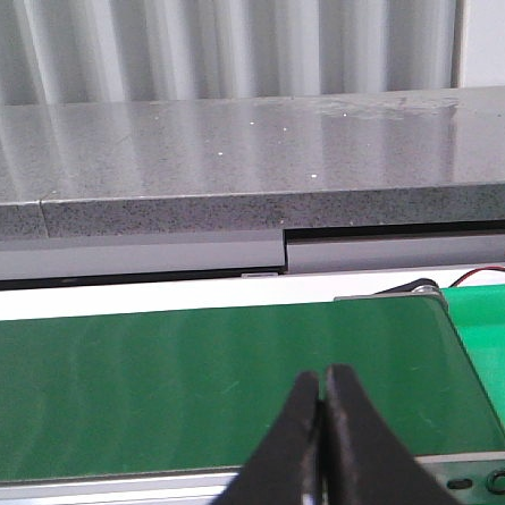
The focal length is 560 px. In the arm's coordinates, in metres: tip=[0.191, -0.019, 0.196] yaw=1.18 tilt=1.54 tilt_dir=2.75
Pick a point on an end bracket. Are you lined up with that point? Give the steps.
End bracket: pixel (487, 480)
Where the gripper would land if it went straight down: below the image
Error right in the image ≈ 0.067 m
Error up in the image ≈ 0.103 m
Image right, in the arm's axes = (cos(yaw), sin(yaw)) = (cos(1.18), sin(1.18)) = (0.381, 0.925)
Image up, in the arm's axes = (-sin(yaw), cos(yaw)) = (-0.925, 0.381)
Move = error right * image right + error up * image up = 0.067 * (0.381, 0.925) + 0.103 * (-0.925, 0.381) = (-0.070, 0.101) m
New position = tip + move = (0.191, -0.019) + (-0.070, 0.101) = (0.121, 0.082) m
Distance to move = sqrt((-0.070)^2 + 0.101^2) = 0.123 m
Lined up (within 0.02 m)? 0.123 >= 0.02, so no
